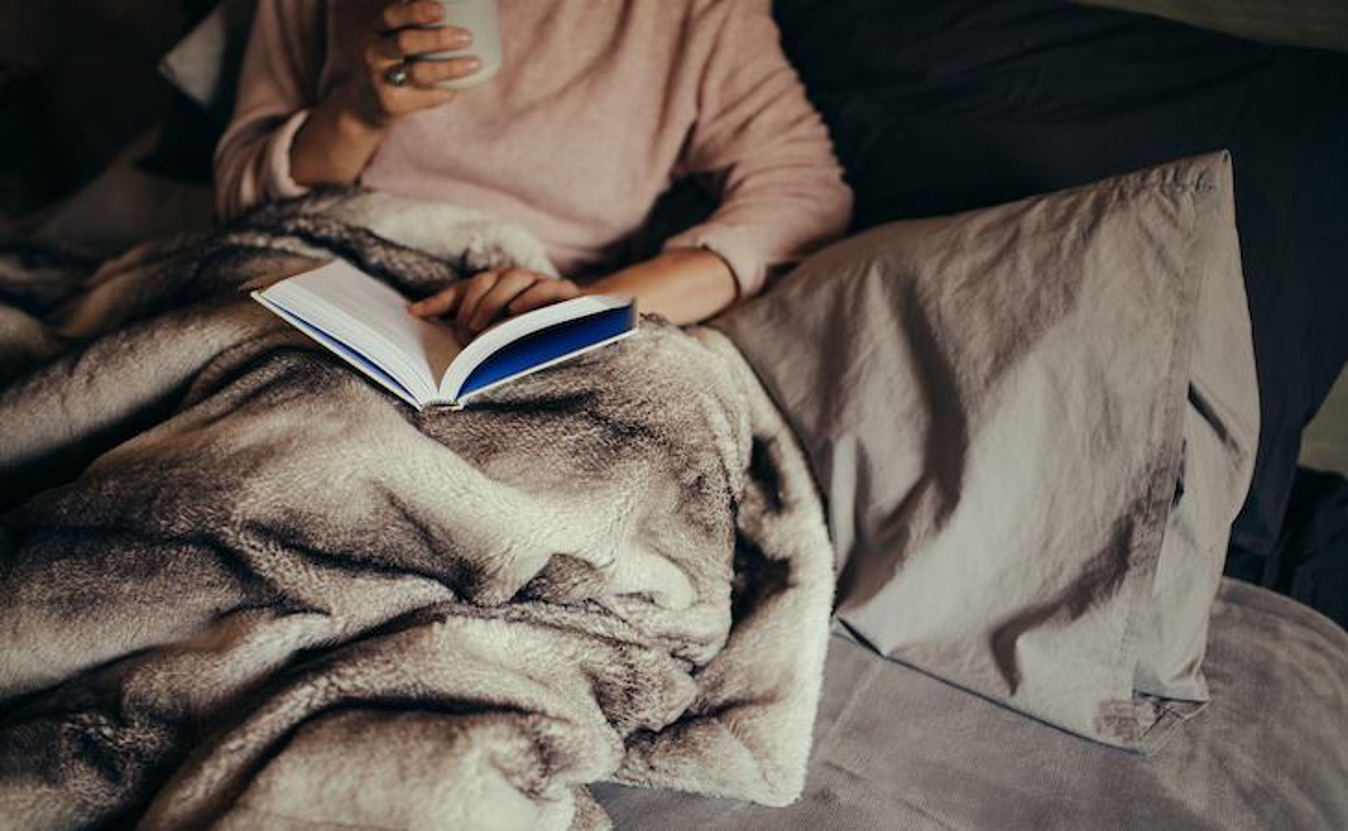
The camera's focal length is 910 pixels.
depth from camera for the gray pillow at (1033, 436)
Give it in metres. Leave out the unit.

0.724

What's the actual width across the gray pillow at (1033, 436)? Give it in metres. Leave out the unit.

0.420

